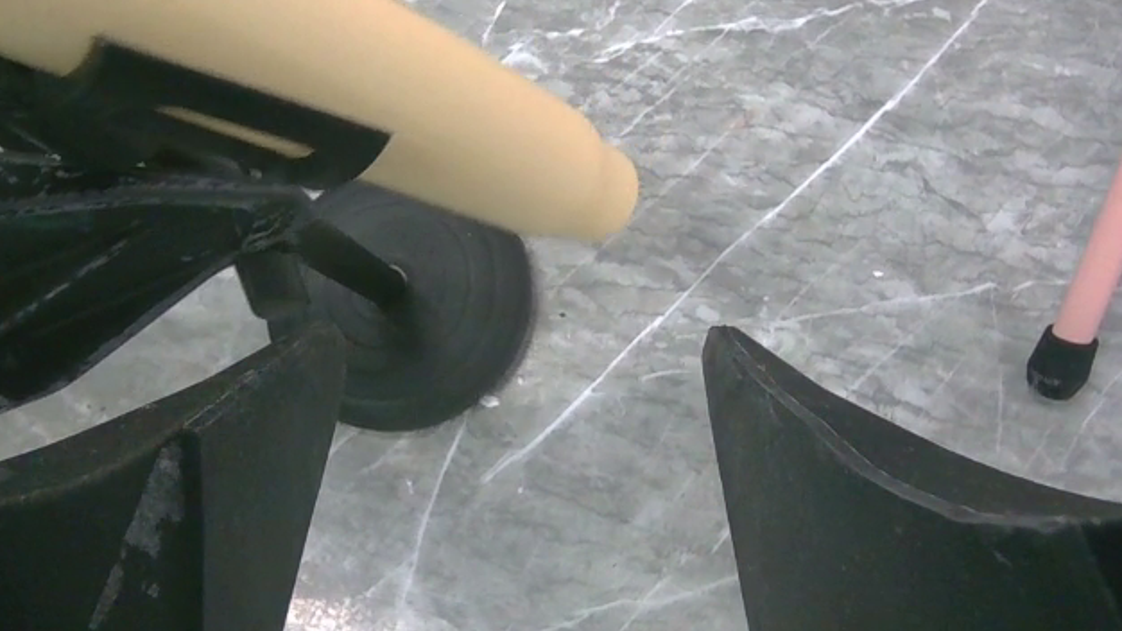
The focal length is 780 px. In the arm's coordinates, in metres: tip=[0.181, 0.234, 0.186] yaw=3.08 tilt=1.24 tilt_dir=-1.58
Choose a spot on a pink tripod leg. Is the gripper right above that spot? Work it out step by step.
Pink tripod leg: at (1063, 354)
Where the gripper would land: (593, 448)
Offset right in the picture ≈ 0.176 m
Offset up in the picture ≈ 0.030 m
Picture right, in the arm's axes = (cos(yaw), sin(yaw)) = (cos(3.08), sin(3.08)) = (-0.998, 0.062)
Picture up, in the arm's axes = (-sin(yaw), cos(yaw)) = (-0.062, -0.998)
Move = offset right × picture right + offset up × picture up = 0.176 × (-0.998, 0.062) + 0.030 × (-0.062, -0.998) = (-0.178, -0.019) m
New position = tip + move = (0.181, 0.234) + (-0.178, -0.019) = (0.003, 0.215) m
Distance to move = √((-0.178)² + (-0.019)²) = 0.179 m
Lined up (within 0.02 m)? 0.179 ≥ 0.02, so no
